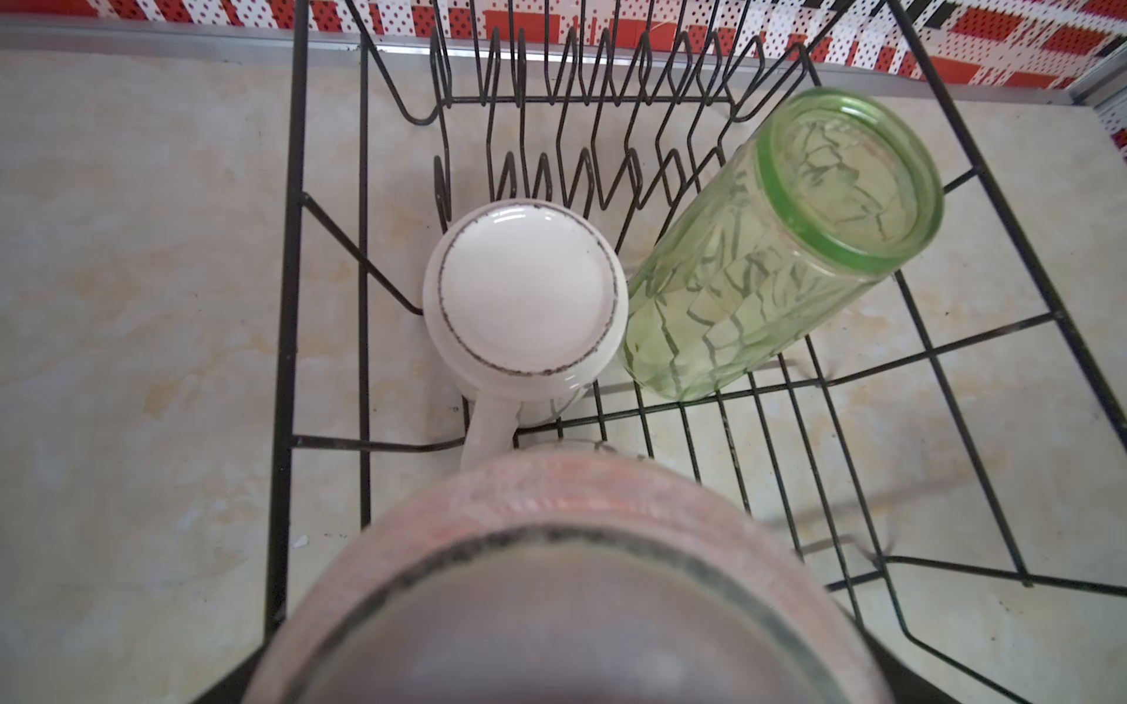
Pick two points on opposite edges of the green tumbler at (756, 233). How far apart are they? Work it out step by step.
Physical span ~ 6.2 cm
Edge pixels: (713, 178), (825, 321)
Span in pixels = sqrt((825 - 713)**2 + (321 - 178)**2) = 182 px
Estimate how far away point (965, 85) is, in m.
0.455
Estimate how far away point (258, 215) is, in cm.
26.0
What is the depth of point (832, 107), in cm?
12.5
